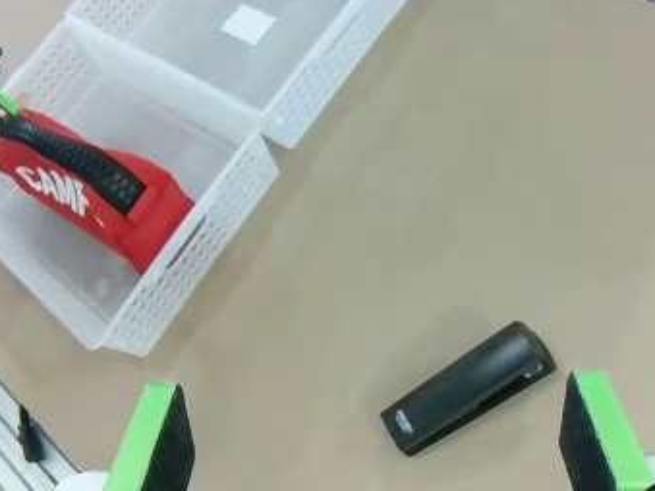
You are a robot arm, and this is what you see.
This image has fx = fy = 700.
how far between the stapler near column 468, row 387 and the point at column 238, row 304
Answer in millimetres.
~209 millimetres
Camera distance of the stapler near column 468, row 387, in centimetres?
~42.8 centimetres
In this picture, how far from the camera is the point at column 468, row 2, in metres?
~0.599 metres
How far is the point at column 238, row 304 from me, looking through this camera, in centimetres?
~55.7 centimetres
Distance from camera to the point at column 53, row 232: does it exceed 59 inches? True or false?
false
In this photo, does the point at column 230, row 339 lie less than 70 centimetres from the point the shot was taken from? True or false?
true
